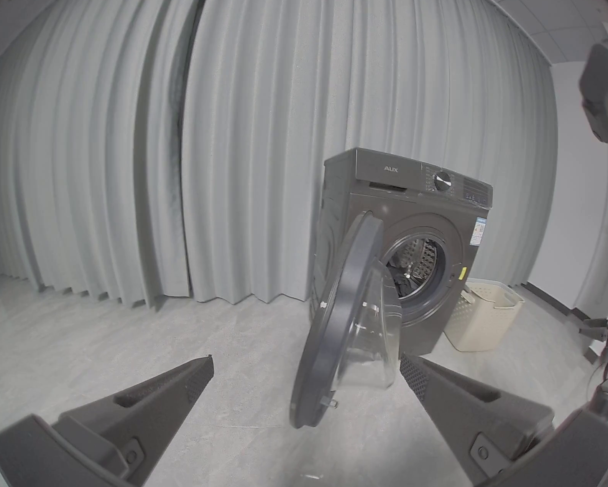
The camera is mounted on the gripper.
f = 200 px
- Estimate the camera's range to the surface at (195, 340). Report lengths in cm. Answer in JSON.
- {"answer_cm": 83.3}
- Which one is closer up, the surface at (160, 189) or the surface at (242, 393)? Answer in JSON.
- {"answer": "surface at (242, 393)"}
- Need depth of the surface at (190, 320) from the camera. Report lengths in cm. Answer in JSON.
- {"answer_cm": 95.7}
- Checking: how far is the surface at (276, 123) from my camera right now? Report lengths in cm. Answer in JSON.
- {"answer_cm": 90.7}
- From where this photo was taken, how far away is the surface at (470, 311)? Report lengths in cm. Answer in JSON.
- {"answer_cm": 80.3}
